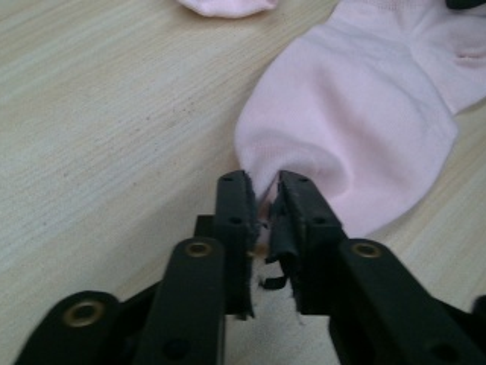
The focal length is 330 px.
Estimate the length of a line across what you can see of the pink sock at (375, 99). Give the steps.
Physical size ≈ 8.0 cm
Edge pixels: (295, 41), (446, 152)
Size in the image = √((446 - 295)² + (152 - 41)²) = 187 px
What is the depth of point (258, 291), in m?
0.113
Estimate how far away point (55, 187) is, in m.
0.120
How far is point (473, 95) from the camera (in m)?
0.167
